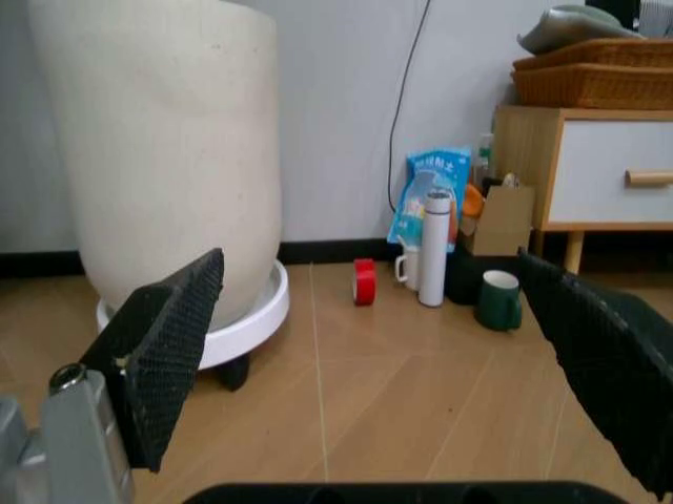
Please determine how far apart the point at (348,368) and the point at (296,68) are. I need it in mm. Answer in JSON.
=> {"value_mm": 669}
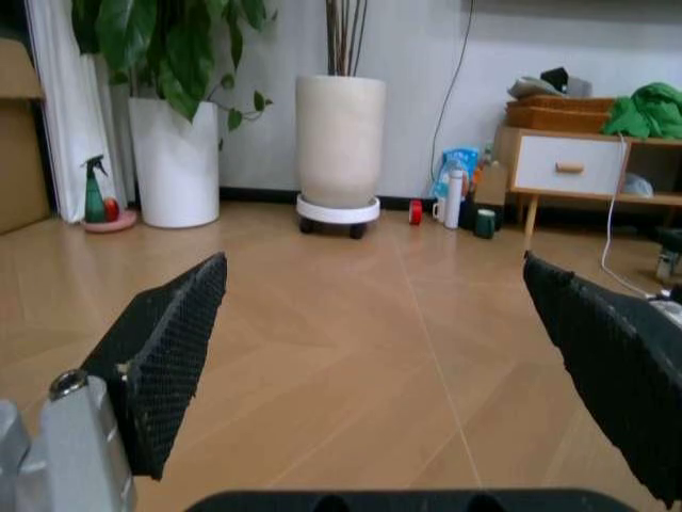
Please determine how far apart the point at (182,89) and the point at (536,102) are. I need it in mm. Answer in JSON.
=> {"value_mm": 1539}
